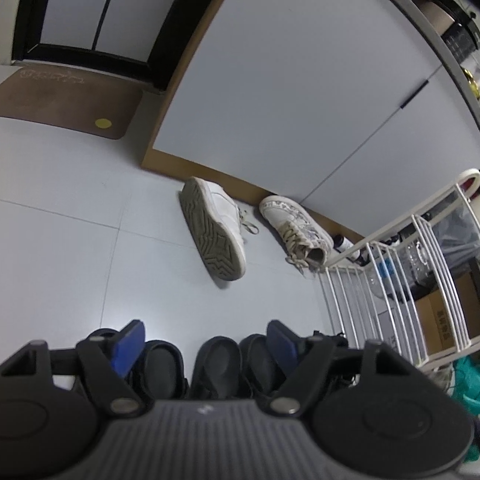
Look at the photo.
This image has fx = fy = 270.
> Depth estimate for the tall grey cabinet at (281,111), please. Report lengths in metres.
0.540 metres
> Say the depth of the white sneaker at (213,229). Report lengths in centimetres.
61.6 centimetres
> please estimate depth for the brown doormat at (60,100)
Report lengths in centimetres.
71.3 centimetres
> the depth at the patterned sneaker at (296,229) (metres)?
0.765 metres
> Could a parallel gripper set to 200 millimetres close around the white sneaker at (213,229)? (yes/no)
yes
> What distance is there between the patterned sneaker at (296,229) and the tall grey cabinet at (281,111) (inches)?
13.7 inches
